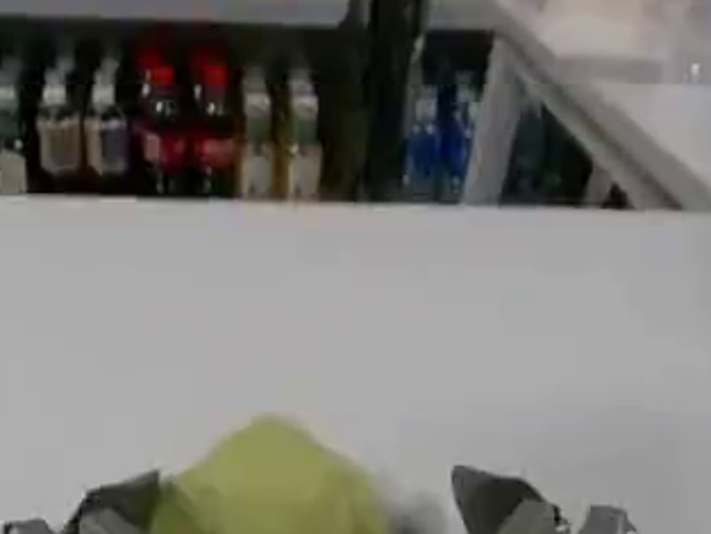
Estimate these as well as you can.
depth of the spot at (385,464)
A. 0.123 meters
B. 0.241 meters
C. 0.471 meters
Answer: B
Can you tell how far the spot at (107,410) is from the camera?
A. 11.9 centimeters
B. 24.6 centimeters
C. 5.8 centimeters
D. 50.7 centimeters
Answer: B
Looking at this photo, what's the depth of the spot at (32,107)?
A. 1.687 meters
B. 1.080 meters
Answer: B
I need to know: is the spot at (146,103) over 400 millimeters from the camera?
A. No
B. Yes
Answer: B
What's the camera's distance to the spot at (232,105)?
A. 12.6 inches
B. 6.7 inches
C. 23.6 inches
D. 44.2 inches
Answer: D
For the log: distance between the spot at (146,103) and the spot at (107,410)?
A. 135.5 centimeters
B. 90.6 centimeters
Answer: B
